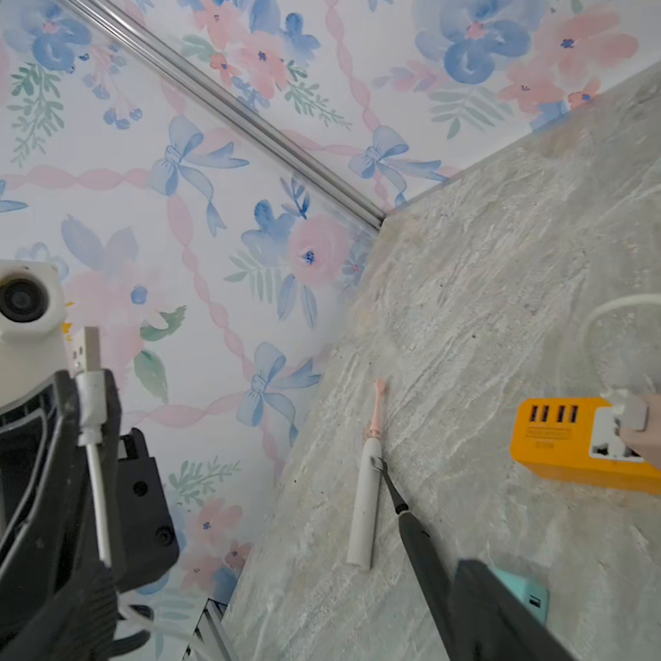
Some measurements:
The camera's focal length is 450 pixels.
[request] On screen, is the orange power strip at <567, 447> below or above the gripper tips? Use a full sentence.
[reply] In the picture, the orange power strip at <567, 447> is above the gripper tips.
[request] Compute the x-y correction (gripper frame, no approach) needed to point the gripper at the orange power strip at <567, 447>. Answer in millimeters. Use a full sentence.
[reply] In gripper coordinates, pointing the fingers straight at the orange power strip at <567, 447> calls for a shift of 193 millimeters right and 125 millimeters down.
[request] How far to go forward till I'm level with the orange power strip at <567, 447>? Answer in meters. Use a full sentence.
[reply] The gripper's remaining advance to be level with the orange power strip at <567, 447> is 0.188 meters.
